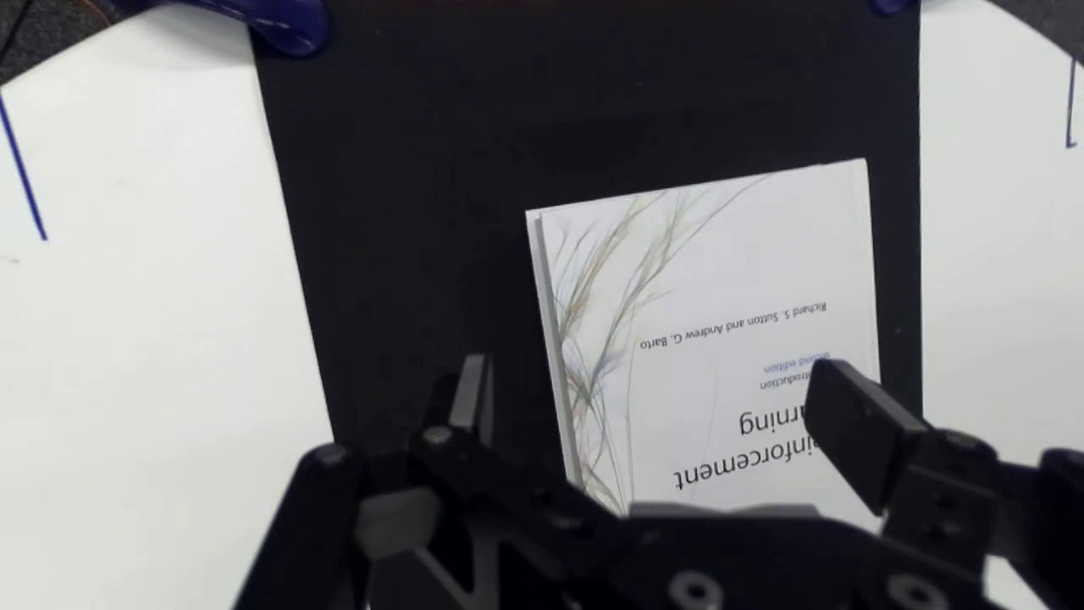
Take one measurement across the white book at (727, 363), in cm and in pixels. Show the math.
Actual span ≈ 18.6 cm
Opposite edges: (554, 389), (877, 342)
Span in the image = √((877 - 554)² + (389 - 342)²) = 326 px
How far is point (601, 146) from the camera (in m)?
0.313
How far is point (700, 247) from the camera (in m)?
0.293
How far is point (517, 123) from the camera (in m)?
0.301
